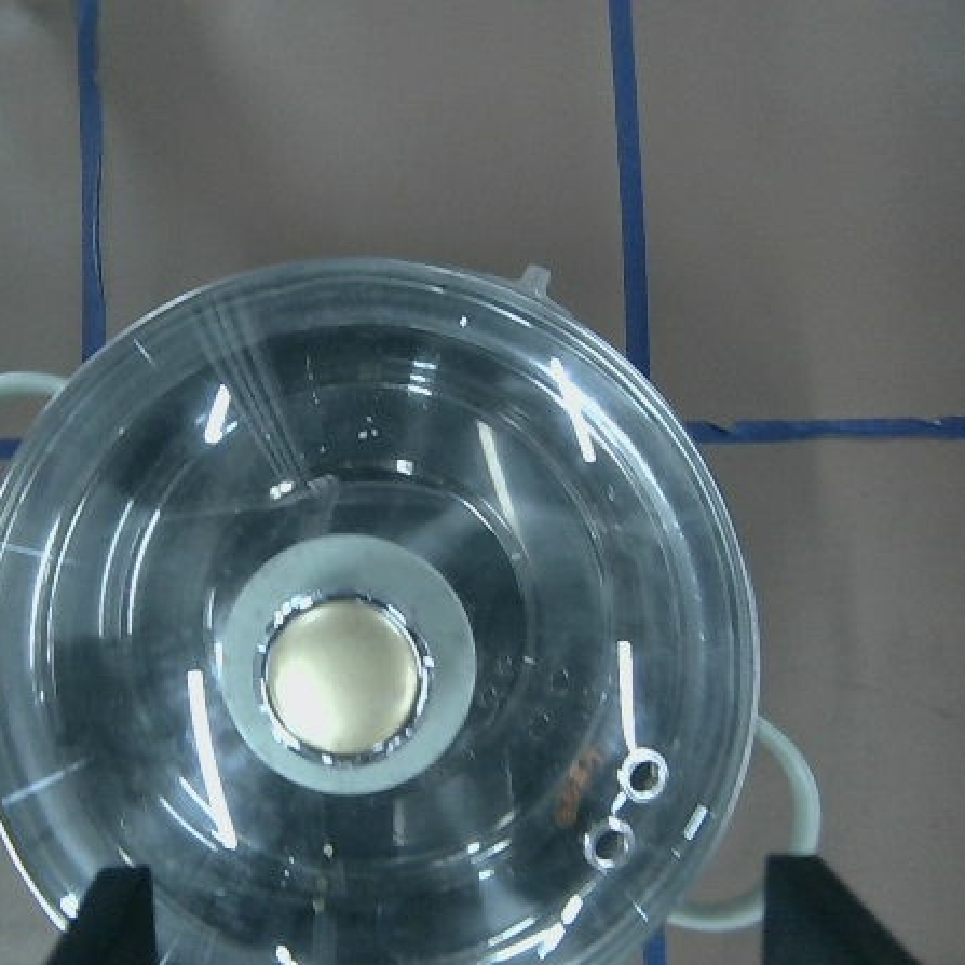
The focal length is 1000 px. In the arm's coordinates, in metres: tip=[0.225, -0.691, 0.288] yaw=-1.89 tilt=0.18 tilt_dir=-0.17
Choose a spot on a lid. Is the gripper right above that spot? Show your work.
Lid: at (361, 631)
Spot straight below the gripper: (437, 772)
Error right in the image ≈ -0.019 m
Error up in the image ≈ 0.038 m
Image right, in the arm's axes = (cos(yaw), sin(yaw)) = (cos(-1.89), sin(-1.89)) = (-0.314, -0.949)
Image up, in the arm's axes = (-sin(yaw), cos(yaw)) = (0.949, -0.314)
Move = error right × image right + error up × image up = -0.019 × (-0.314, -0.949) + 0.038 × (0.949, -0.314) = (0.042, 0.006) m
New position = tip + move = (0.225, -0.691) + (0.042, 0.006) = (0.267, -0.685) m
Distance to move = √(0.042² + 0.006²) = 0.042 m
Lined up (within 0.02 m)? 0.042 ≥ 0.02, so no
